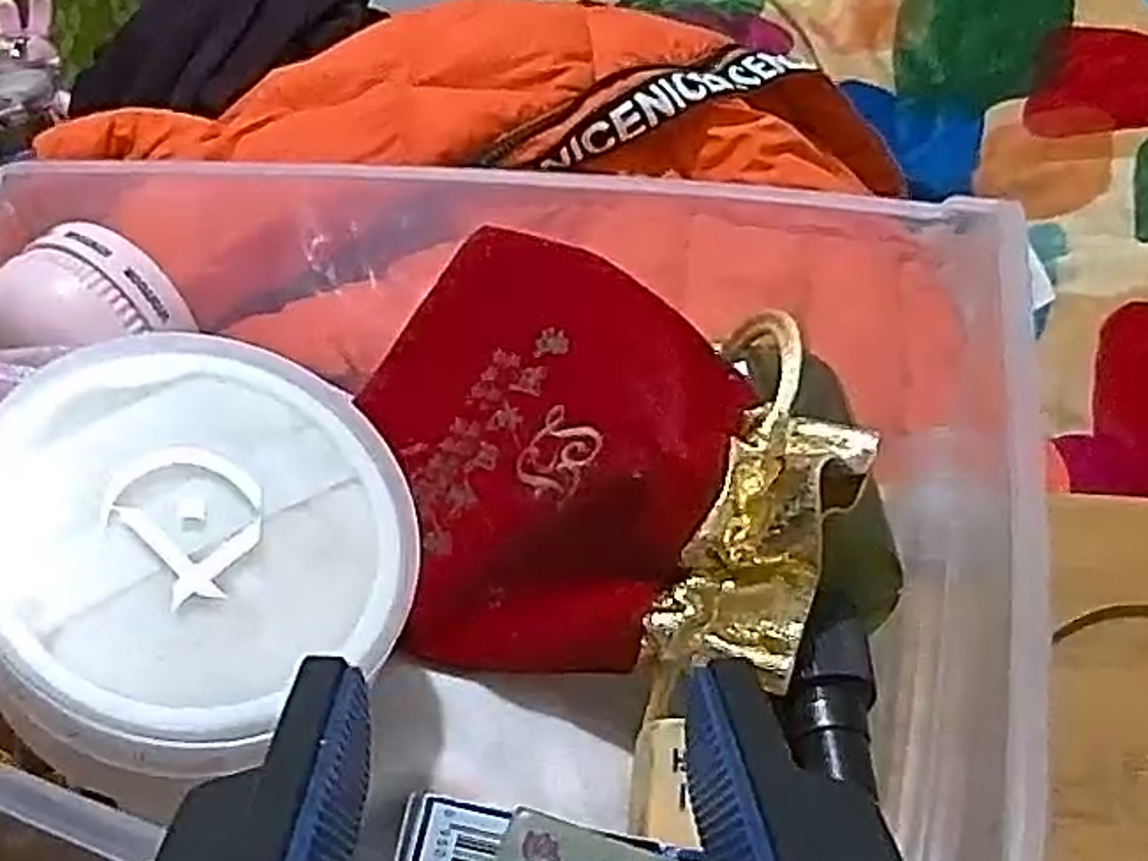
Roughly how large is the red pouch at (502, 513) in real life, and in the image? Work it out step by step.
Actual span ≈ 7.5 cm
Endpoints: (430, 661), (621, 270)
Apparent span = √((621 − 430)² + (661 − 270)²) = 435 px
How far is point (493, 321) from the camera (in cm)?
19.4
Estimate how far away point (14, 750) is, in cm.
13.7
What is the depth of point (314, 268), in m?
0.252
